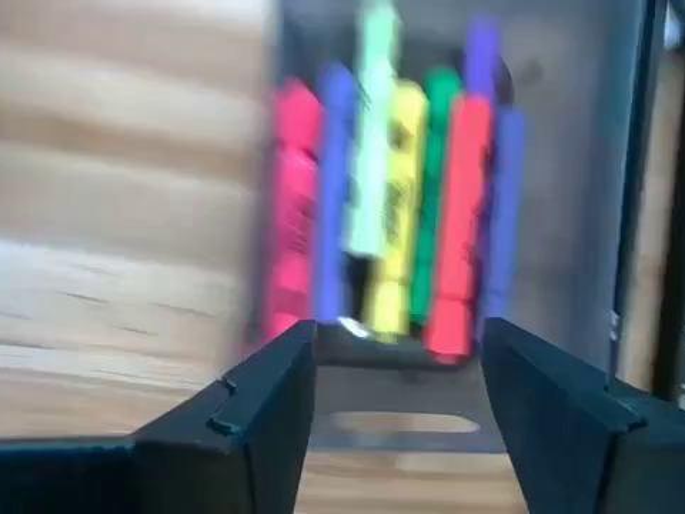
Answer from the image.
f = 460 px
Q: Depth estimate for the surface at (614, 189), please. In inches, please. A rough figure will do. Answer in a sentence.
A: The surface at (614, 189) appears at a camera distance of 10 inches.
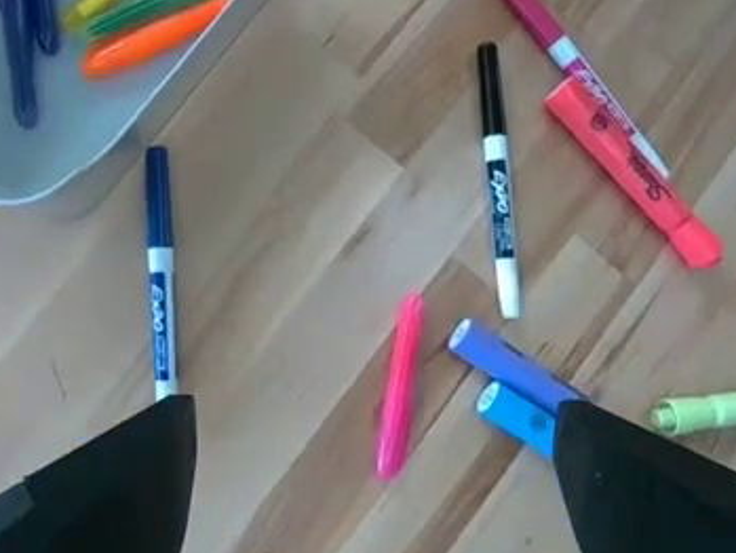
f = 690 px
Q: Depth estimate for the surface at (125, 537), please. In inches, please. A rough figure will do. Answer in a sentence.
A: The surface at (125, 537) appears at a camera distance of 3 inches.
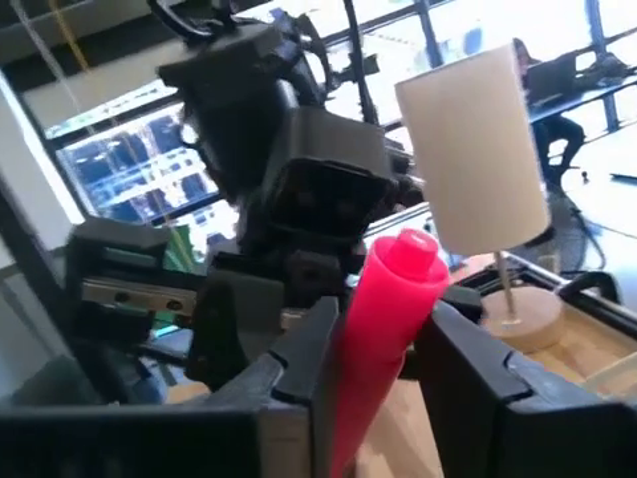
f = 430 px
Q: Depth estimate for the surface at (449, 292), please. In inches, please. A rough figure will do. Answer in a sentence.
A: The surface at (449, 292) appears at a camera distance of 8 inches.
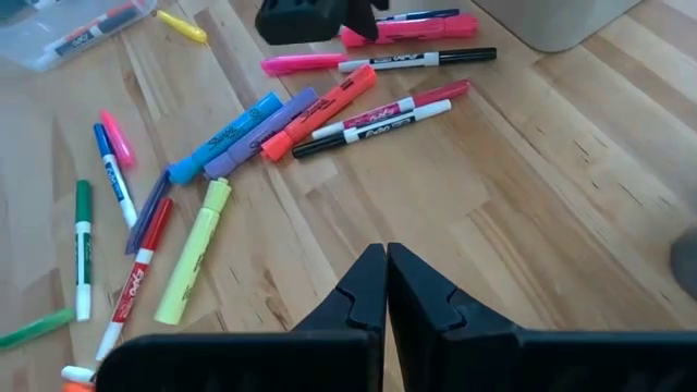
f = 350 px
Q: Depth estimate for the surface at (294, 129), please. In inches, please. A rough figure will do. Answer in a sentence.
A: The surface at (294, 129) appears at a camera distance of 12 inches.
